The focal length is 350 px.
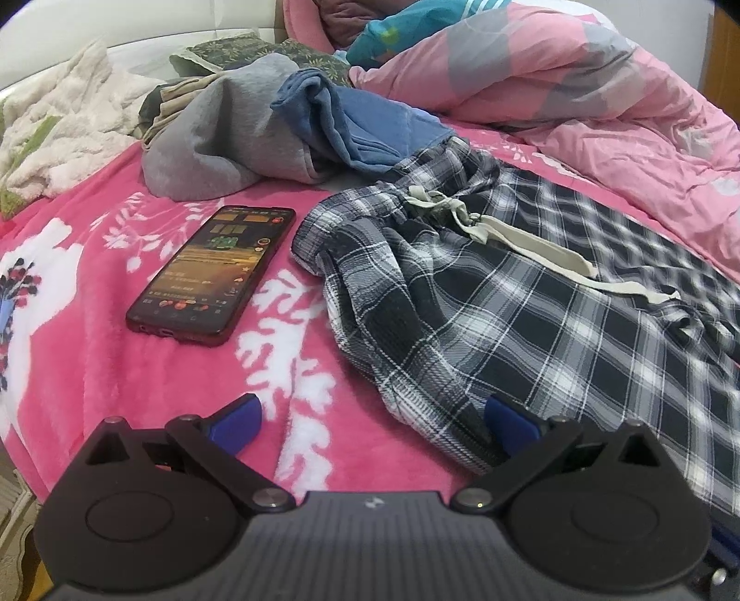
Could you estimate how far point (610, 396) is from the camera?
0.173 metres

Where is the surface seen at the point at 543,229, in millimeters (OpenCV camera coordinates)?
(172, -85, 313)

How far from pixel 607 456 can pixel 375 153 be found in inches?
13.45

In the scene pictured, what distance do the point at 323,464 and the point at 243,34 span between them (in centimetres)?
106.0

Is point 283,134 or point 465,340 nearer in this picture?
point 465,340

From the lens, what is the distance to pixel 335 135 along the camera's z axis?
0.303m

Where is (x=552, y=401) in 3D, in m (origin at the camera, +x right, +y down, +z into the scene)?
(0.096, 0.047, 0.165)

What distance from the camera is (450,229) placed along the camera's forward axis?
0.290 m

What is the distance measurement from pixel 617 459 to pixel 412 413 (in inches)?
3.54

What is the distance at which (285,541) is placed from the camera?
50 mm

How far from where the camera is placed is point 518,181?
1.335ft

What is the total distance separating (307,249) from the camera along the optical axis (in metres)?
0.217

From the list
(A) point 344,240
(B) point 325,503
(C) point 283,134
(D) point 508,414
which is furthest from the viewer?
(C) point 283,134

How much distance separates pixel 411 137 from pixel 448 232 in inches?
7.60

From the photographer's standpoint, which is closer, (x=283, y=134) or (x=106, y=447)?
(x=106, y=447)

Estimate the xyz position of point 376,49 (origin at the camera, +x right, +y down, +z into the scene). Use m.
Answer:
(0.006, -0.635, 0.652)

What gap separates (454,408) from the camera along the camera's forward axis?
0.139 metres

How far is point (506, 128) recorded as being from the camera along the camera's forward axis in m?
0.650

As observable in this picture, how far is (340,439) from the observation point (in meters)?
0.145

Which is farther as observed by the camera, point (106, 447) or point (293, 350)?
point (293, 350)

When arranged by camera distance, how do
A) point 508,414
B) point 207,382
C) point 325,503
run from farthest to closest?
point 207,382
point 508,414
point 325,503

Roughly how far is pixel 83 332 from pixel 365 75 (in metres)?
0.782

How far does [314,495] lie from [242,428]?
0.065 m
